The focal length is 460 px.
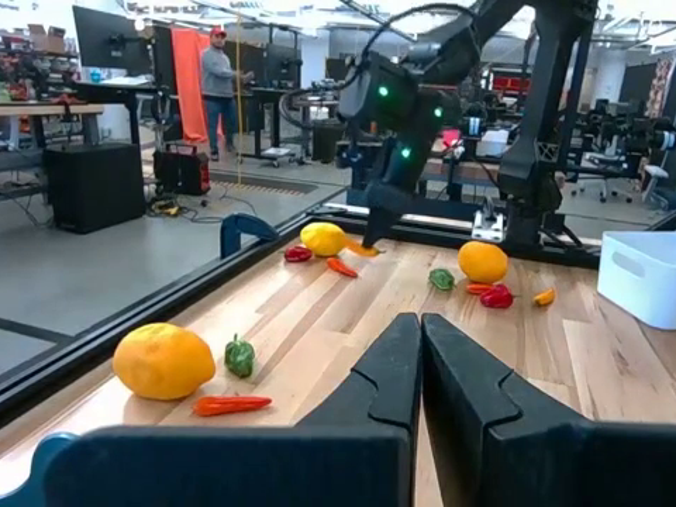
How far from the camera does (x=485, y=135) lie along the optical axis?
6.130 feet

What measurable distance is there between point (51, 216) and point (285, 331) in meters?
3.97

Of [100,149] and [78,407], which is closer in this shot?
[78,407]

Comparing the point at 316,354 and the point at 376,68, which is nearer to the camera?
the point at 316,354

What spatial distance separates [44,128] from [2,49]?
677mm

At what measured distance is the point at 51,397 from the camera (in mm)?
372

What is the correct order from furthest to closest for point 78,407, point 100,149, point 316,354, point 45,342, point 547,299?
point 100,149 > point 45,342 > point 547,299 > point 316,354 > point 78,407

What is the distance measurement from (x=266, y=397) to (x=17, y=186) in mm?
4035

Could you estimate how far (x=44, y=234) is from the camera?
3.44 m

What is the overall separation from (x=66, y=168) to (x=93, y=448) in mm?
3884

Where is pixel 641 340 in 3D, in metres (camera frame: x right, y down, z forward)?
(0.338, 0.097, 0.474)

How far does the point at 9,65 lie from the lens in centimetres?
363.5

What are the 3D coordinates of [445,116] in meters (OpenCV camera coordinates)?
(0.130, -0.164, 0.536)

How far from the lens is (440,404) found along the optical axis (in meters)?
0.08

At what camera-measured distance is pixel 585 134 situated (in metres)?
2.15

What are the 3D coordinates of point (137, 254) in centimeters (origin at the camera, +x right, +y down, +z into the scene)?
(-132.2, 0.5, 316.5)

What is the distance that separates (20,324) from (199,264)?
3.287 feet

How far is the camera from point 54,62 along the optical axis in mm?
3773

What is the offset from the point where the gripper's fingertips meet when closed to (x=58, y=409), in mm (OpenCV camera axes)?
(-229, 97, 252)

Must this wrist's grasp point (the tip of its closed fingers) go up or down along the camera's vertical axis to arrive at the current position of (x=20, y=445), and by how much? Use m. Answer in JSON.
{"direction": "down", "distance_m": 0.110}

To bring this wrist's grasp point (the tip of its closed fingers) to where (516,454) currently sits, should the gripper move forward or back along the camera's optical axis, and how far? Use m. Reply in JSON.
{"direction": "back", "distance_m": 0.059}

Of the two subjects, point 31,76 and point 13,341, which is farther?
point 31,76

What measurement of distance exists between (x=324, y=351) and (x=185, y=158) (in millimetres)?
4323

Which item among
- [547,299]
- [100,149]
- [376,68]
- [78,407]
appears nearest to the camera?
[78,407]

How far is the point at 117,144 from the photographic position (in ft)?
11.91

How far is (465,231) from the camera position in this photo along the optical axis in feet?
2.60

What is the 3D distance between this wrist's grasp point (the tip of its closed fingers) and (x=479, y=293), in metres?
0.50
